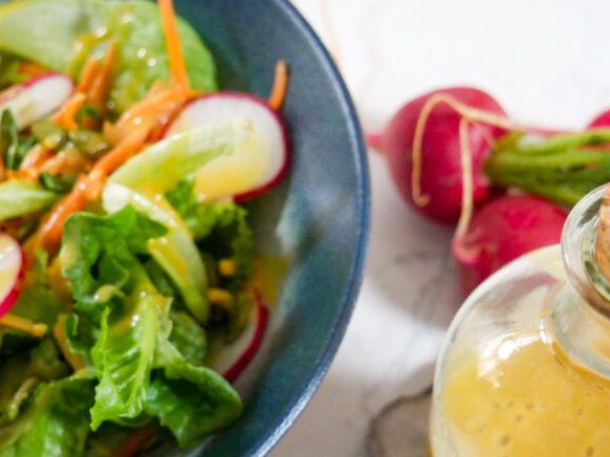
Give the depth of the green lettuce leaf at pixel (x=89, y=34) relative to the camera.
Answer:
It's 36.9 centimeters away.
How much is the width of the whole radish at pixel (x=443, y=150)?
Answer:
That'd be about 3.1 centimeters.
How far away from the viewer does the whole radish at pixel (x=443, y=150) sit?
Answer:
That's 37.8 centimeters.
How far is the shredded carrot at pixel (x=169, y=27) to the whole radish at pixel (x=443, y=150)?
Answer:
roughly 7.5 centimeters
